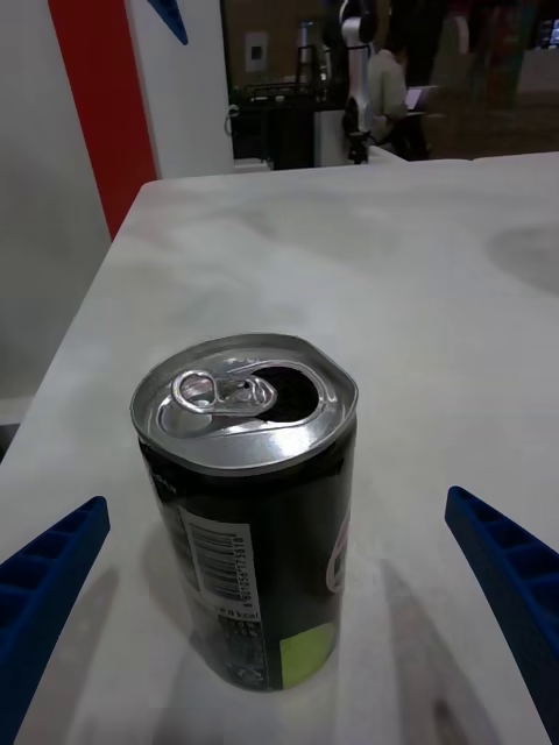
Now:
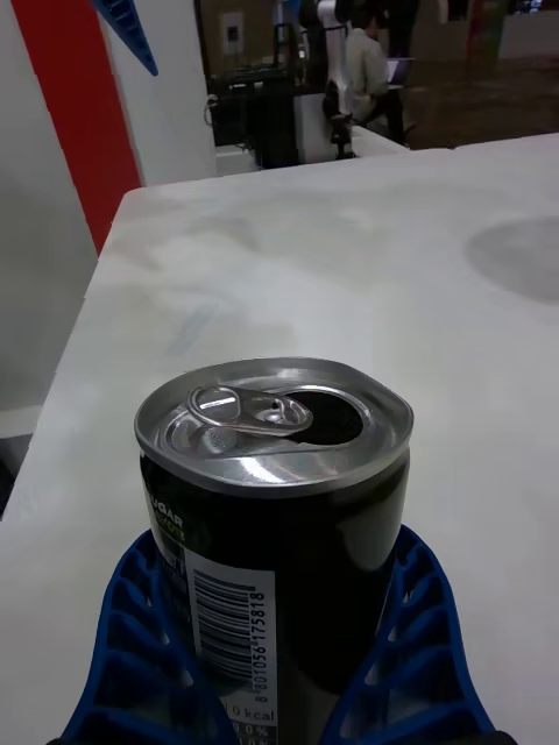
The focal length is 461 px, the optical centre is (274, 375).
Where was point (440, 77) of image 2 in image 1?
[459, 105]
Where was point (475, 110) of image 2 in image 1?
[492, 138]
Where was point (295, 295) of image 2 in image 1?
[308, 280]
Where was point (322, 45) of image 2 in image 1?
[344, 64]
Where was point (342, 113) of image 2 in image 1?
[361, 131]
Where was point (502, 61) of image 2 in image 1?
[520, 94]
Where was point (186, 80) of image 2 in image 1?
[210, 90]
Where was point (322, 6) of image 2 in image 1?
[346, 26]
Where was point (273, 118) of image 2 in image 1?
[292, 131]
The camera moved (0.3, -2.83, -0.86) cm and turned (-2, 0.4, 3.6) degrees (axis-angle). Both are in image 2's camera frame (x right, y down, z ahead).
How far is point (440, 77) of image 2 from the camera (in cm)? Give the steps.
Same point in image 1: (459, 105)
Lens distortion: too large to triangulate
Depth by eye ≈ 424.8 cm
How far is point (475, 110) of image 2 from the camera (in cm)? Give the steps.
Same point in image 1: (492, 138)
Lens distortion: too large to triangulate
Depth by eye ≈ 380.0 cm
